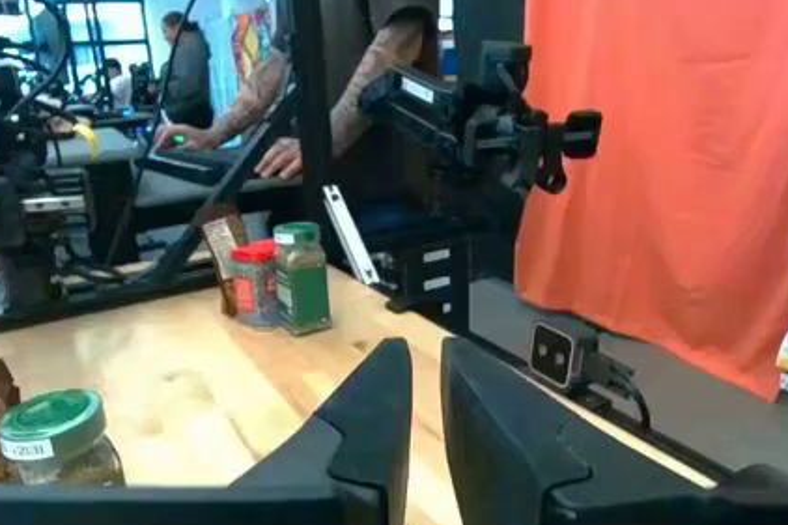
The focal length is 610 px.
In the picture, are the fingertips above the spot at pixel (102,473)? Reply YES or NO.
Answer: YES
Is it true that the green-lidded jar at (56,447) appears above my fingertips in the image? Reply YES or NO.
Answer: NO
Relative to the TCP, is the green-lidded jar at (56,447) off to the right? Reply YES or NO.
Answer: NO
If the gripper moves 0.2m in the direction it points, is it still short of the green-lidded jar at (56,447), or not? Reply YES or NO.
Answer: NO
